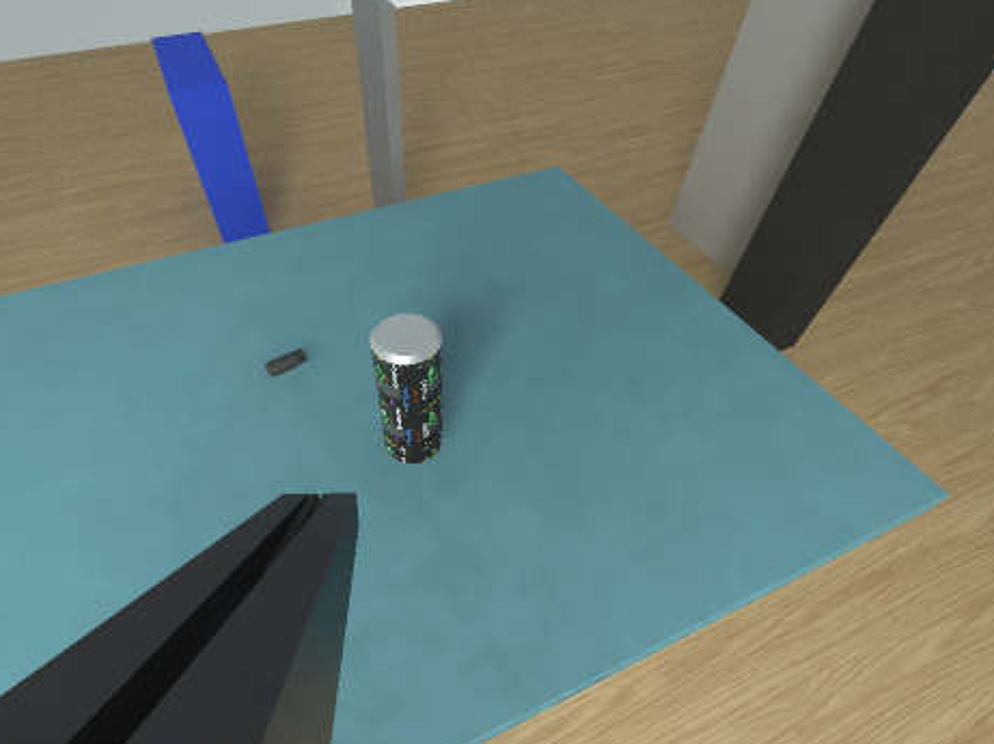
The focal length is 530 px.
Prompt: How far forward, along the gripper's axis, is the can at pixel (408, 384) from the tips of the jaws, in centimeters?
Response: 26.3 centimeters

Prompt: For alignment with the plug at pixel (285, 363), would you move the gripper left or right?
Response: left

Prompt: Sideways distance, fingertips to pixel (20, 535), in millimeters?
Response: left by 322 millimeters

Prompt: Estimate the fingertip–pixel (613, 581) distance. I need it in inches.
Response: 13.3 inches

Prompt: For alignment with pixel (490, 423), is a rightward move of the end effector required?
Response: yes

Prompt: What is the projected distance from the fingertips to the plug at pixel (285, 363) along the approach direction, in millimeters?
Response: 411 millimeters

